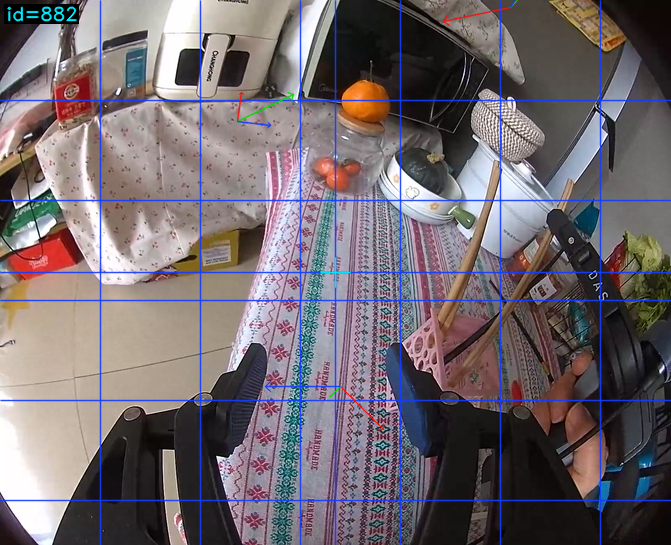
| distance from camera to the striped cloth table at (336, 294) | 31 cm. |
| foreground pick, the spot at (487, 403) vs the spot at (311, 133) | The spot at (487, 403). |
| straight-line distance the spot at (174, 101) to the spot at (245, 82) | 14 cm. |
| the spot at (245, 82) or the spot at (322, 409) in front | The spot at (322, 409). |
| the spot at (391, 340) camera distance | 30 cm. |
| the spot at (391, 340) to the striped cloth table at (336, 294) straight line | 9 cm. |
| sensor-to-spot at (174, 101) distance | 33 cm. |
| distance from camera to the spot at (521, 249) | 45 cm. |
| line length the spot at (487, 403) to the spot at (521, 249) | 36 cm. |
